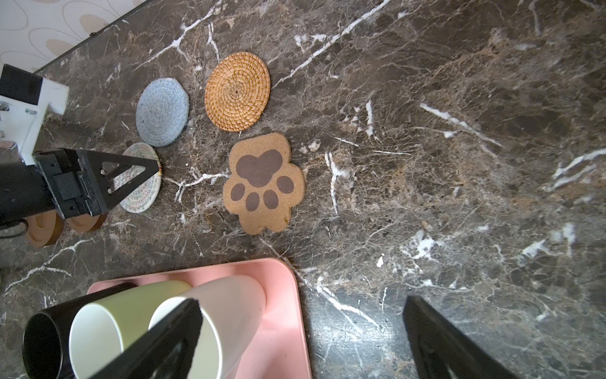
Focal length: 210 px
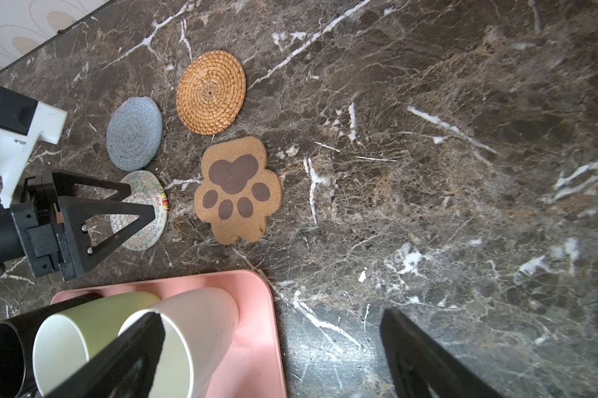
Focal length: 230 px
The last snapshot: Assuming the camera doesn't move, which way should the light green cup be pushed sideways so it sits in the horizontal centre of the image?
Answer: right
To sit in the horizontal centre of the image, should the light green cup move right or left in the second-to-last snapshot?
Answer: right
